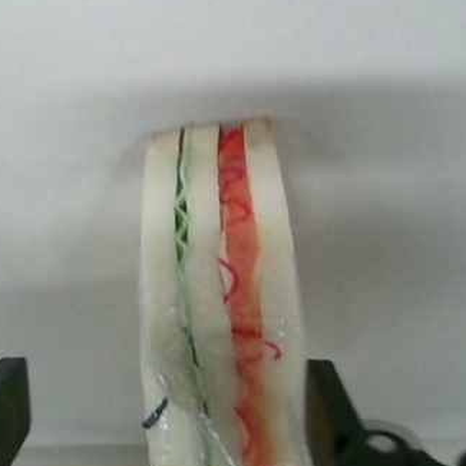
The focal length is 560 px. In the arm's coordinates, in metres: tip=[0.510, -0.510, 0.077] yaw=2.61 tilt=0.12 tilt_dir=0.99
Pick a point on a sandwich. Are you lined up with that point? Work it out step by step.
Sandwich: pixel (222, 277)
Spot straight below the gripper: (173, 354)
Offset right in the image ≈ 0.016 m
Offset up in the image ≈ 0.021 m
Image right, in the arm's axes = (cos(yaw), sin(yaw)) = (cos(2.61), sin(2.61)) = (-0.862, 0.507)
Image up, in the arm's axes = (-sin(yaw), cos(yaw)) = (-0.507, -0.862)
Move = offset right × image right + offset up × image up = 0.016 × (-0.862, 0.507) + 0.021 × (-0.507, -0.862) = (-0.024, -0.010) m
New position = tip + move = (0.510, -0.510) + (-0.024, -0.010) = (0.486, -0.520) m
Length of the move = √((-0.024)² + (-0.010)²) = 0.026 m
Lined up (within 0.02 m)? 0.026 ≥ 0.02, so no
